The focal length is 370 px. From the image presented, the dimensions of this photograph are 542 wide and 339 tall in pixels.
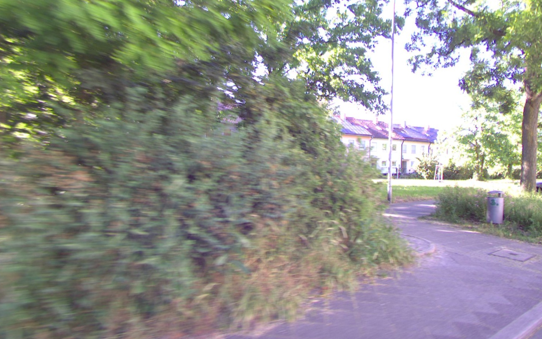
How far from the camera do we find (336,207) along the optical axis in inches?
200

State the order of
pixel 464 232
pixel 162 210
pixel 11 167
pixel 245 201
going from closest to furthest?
pixel 11 167 < pixel 162 210 < pixel 245 201 < pixel 464 232

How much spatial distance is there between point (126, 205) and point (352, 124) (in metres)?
56.6

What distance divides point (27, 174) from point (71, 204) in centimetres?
51

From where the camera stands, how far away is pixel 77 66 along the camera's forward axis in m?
3.61

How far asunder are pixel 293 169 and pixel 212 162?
1.30 m

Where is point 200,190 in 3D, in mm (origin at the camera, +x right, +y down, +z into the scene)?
(-678, 193, 3609)

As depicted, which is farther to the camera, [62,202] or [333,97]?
[333,97]

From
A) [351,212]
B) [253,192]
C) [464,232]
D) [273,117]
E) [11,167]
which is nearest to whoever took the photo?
[11,167]

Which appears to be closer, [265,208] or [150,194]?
[150,194]

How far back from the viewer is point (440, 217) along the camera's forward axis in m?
10.0

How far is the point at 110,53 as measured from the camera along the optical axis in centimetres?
296

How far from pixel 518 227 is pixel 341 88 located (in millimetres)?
9087

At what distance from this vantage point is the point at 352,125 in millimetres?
56873

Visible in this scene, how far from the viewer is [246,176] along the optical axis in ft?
12.8

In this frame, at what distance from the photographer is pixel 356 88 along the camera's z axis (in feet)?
52.8

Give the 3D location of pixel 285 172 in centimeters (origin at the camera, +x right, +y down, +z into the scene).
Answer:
(16, 3, 403)

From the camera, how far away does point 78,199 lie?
3060 millimetres

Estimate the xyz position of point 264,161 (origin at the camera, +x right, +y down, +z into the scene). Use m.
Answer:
(-0.06, -0.08, 3.52)

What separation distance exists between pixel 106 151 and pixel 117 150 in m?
0.09

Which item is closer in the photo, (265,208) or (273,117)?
(265,208)

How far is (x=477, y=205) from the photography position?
9.49m

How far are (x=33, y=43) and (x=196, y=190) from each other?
1743 mm
